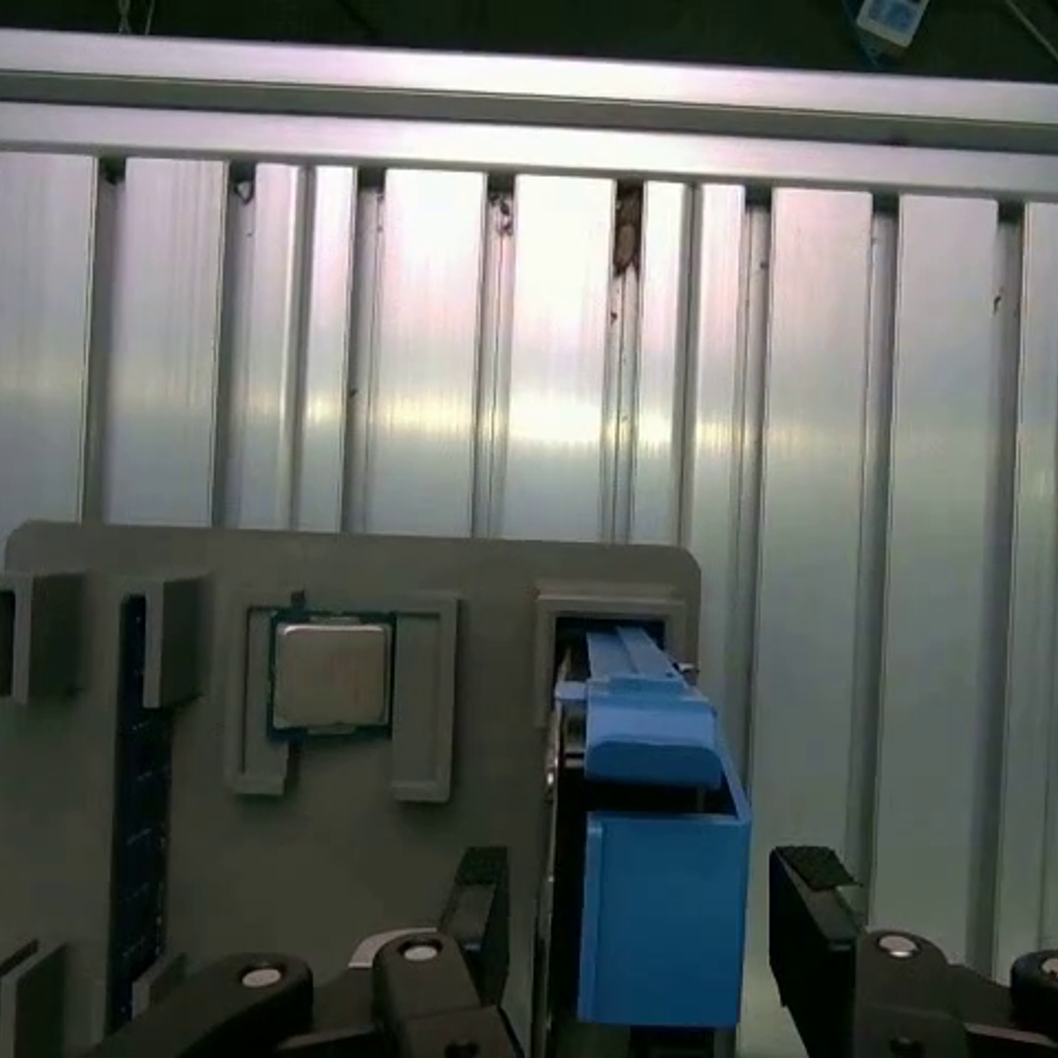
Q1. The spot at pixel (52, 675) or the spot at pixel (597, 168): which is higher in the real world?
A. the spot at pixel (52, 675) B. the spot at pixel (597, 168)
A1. A. the spot at pixel (52, 675)

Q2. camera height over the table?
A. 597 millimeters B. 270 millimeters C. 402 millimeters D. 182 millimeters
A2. B. 270 millimeters

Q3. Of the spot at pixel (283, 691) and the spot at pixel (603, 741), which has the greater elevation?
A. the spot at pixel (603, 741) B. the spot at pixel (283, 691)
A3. A. the spot at pixel (603, 741)

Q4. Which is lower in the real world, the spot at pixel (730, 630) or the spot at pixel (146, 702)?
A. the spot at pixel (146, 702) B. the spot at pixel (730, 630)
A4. B. the spot at pixel (730, 630)

